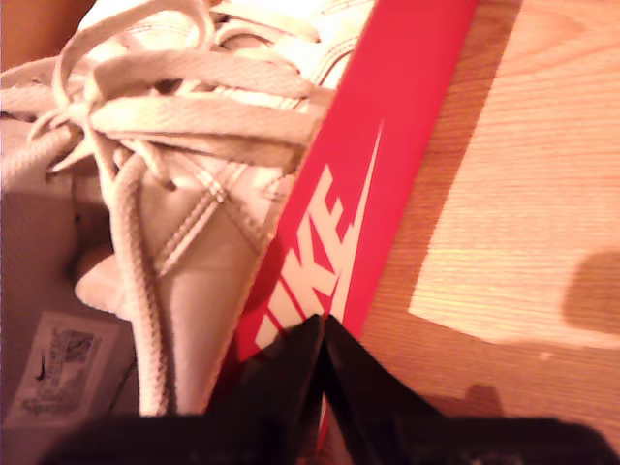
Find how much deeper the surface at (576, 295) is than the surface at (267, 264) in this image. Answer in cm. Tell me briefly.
The gap is 5.4cm.
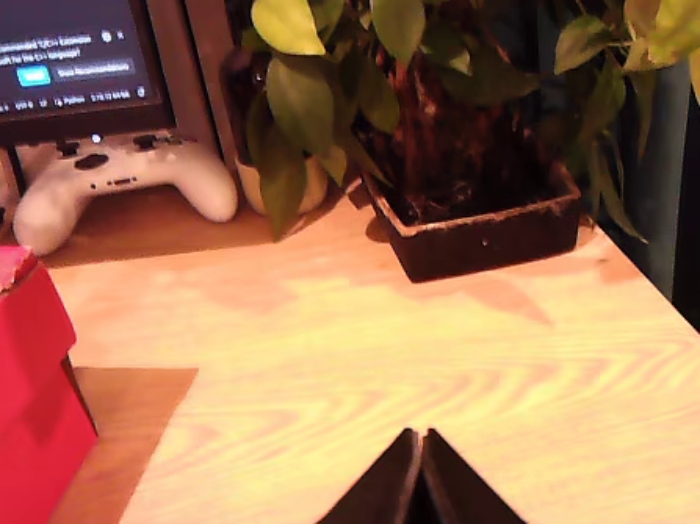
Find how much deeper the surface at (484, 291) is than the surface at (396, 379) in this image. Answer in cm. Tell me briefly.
The gap is 5.8cm.
